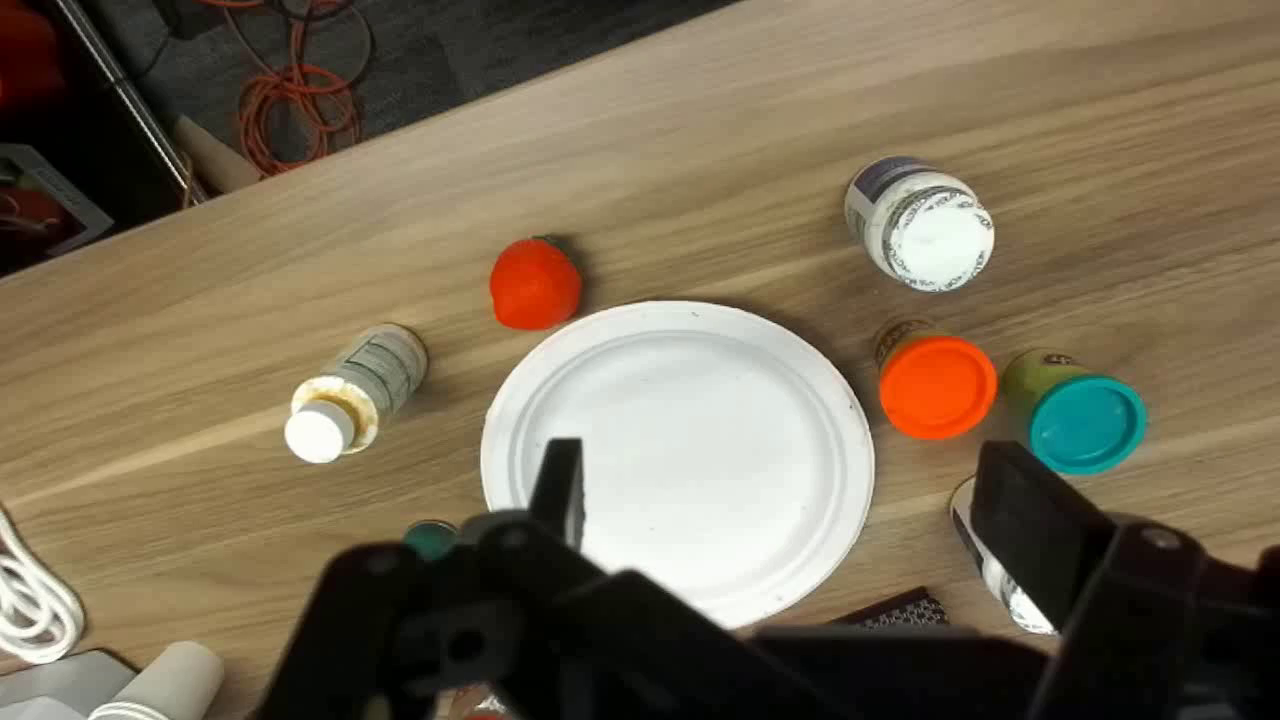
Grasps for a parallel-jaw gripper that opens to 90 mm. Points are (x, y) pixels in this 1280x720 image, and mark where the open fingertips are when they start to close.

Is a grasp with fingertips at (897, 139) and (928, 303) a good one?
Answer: Yes

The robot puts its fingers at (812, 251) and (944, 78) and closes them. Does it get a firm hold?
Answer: No

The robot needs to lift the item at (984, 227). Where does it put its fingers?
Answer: [[861, 281], [974, 157]]

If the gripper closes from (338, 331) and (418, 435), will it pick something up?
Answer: No

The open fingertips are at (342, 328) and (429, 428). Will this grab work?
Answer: No

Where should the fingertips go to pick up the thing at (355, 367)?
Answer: [[296, 358], [398, 445]]

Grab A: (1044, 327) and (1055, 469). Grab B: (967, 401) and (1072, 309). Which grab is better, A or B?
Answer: A

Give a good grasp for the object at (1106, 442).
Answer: [[1011, 437], [1121, 351]]

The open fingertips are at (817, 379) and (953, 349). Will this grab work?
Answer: No

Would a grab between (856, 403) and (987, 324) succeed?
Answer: Yes

